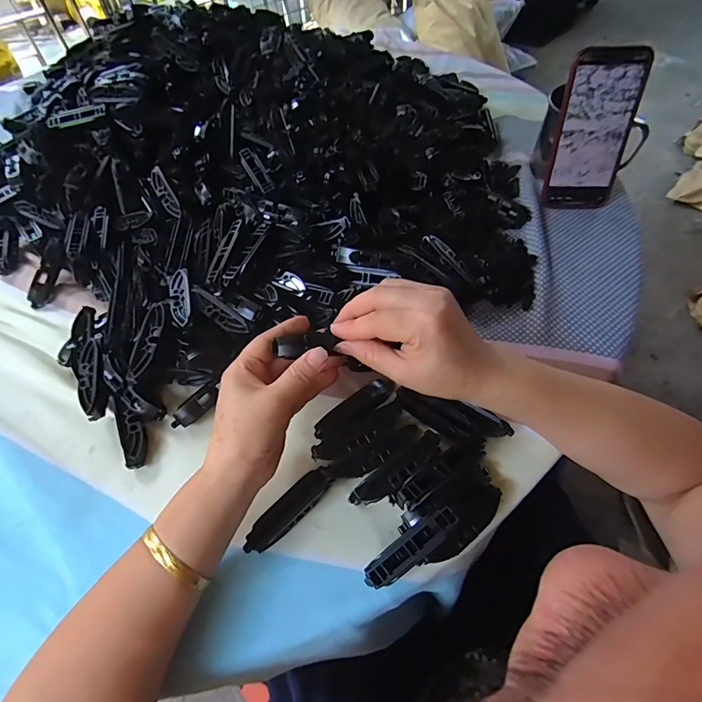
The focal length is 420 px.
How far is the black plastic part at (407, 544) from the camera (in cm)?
29.2
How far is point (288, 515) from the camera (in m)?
0.311
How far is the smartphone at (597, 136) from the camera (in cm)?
45.8
